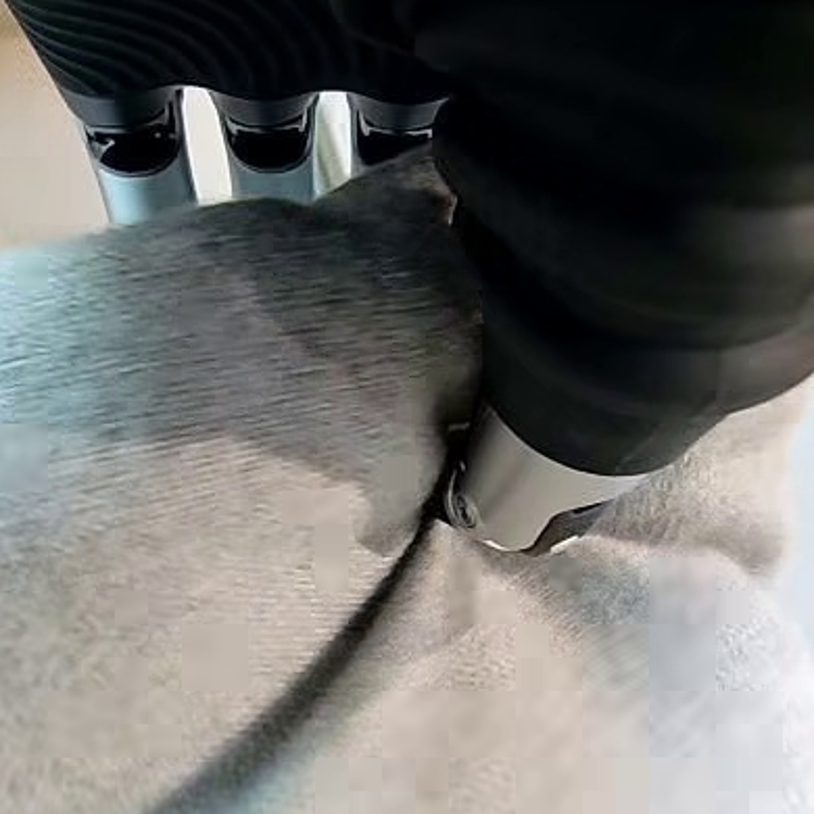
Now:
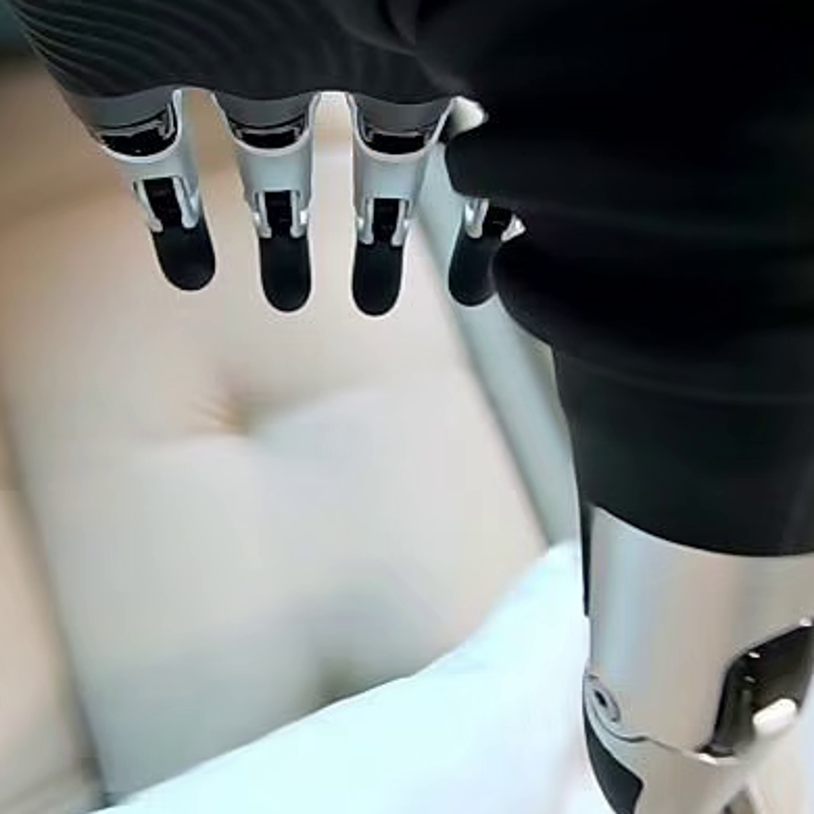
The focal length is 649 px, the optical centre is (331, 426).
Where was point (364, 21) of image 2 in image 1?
on the gripper
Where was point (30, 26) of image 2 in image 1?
on the gripper
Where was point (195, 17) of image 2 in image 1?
on the gripper
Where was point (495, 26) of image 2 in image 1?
on the gripper
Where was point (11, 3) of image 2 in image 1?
on the gripper
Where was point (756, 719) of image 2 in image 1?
on the gripper
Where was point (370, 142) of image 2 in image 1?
on the gripper
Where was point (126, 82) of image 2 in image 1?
on the gripper
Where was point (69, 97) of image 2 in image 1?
on the gripper
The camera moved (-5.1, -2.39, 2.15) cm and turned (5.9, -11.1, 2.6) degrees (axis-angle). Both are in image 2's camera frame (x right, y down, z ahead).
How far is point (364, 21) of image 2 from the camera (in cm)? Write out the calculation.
In image 1: it moves with the camera, so can't triangulate
Depth by eye ≈ 6.2 cm
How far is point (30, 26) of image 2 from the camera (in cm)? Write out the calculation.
In image 1: it moves with the camera, so can't triangulate
Depth by eye ≈ 8.2 cm
